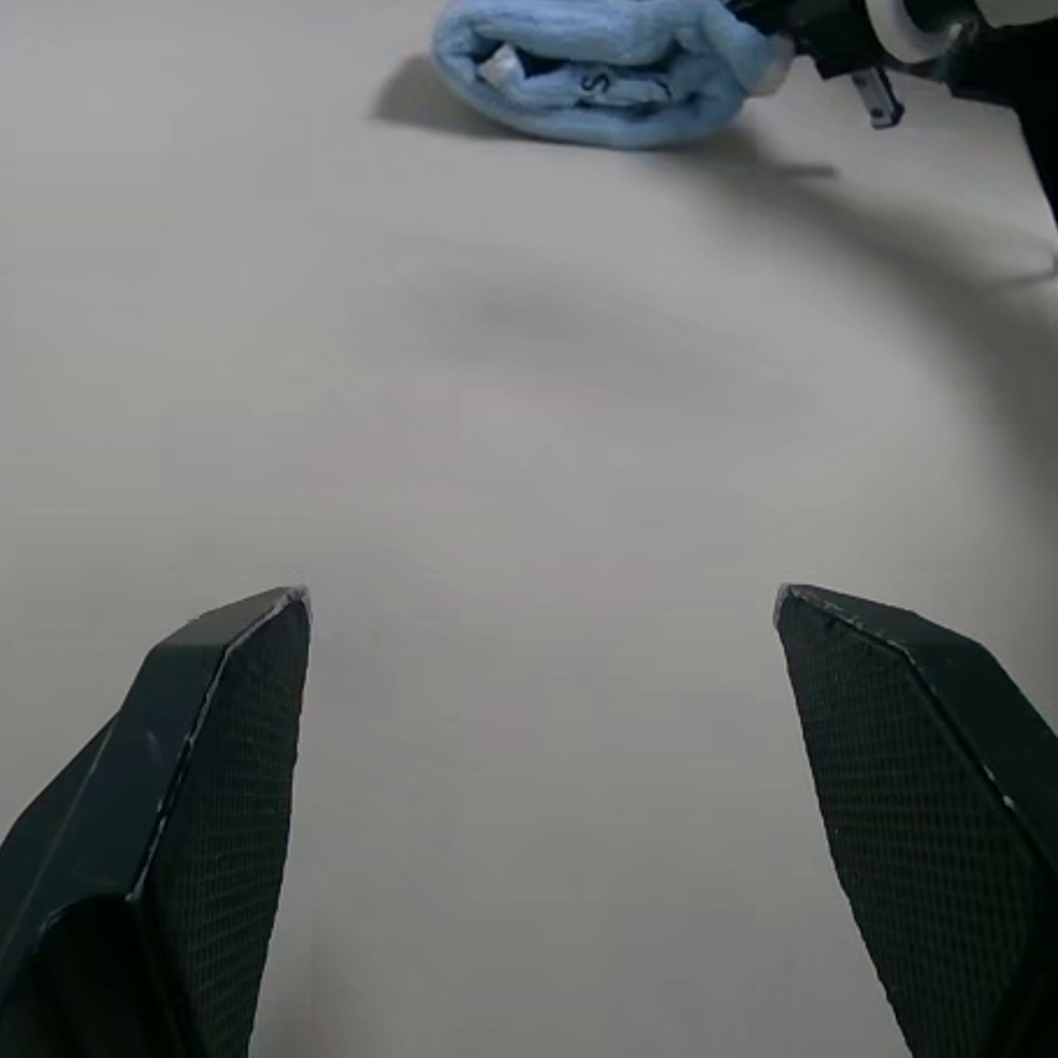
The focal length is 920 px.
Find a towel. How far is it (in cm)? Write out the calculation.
Location: (597, 61)
Edges: (435, 63), (787, 63)
Span in the image = 787 - 435 = 352 px
Actual span ≈ 15.3 cm
Distance = focal length * actual span / span in the image = 920 * 15.3 / 352 = 40.0 cm
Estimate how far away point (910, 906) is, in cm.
7.3
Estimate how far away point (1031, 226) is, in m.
0.410
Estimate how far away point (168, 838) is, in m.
0.062
